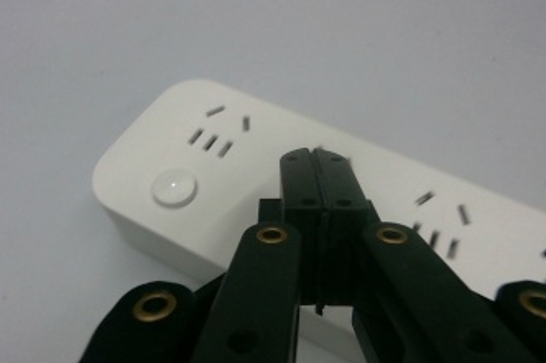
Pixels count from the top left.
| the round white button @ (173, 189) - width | 1.5 centimeters. |
